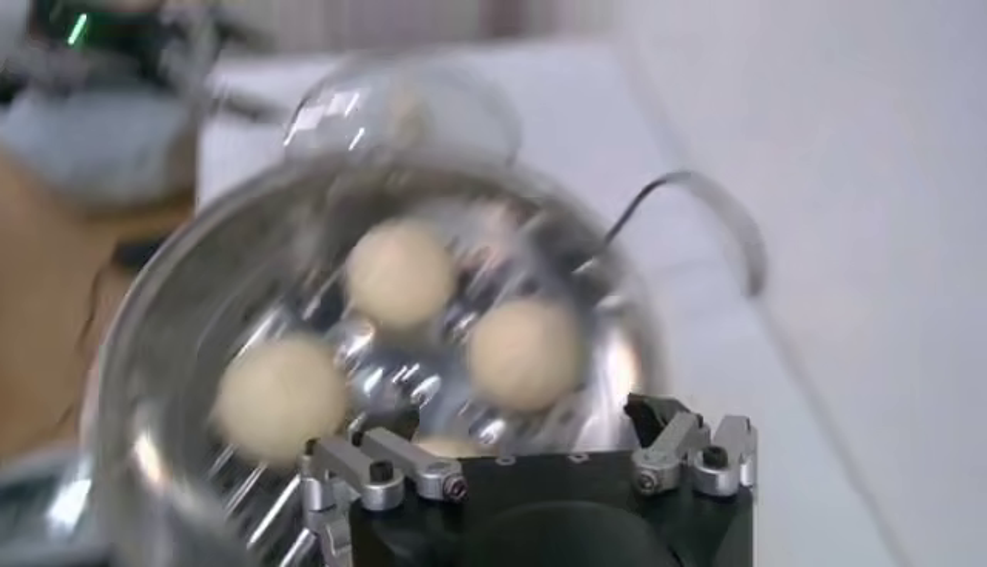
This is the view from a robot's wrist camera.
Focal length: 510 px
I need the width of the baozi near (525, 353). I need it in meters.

approximately 0.070 m

